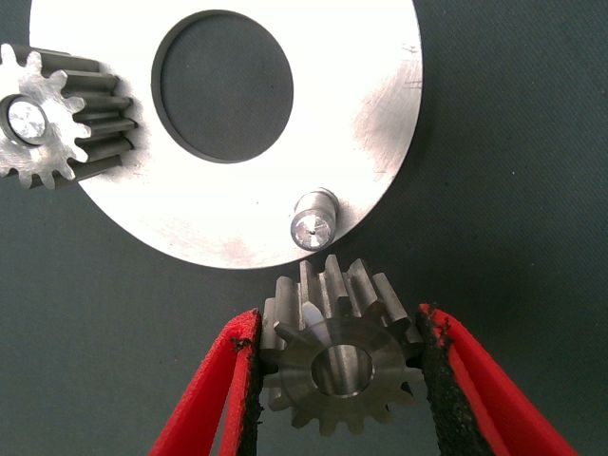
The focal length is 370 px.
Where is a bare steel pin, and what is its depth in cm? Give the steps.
Pixel: (313, 218)
Opposite edges: (294, 218), (337, 222)
Size in pixels = √((337 - 294)² + (222 - 218)²) = 43 px
Real size ≈ 1.4 cm
Depth = focal length × real size / size in pixels = 370 × 1.4 / 43 = 12.0 cm
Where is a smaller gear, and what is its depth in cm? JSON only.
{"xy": [337, 355], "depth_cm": 8.9}
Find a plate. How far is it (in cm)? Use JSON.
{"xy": [380, 95], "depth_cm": 12.5}
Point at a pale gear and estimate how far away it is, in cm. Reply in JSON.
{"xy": [57, 120], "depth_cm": 10.6}
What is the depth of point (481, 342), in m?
0.159
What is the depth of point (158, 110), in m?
0.131
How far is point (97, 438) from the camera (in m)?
0.191
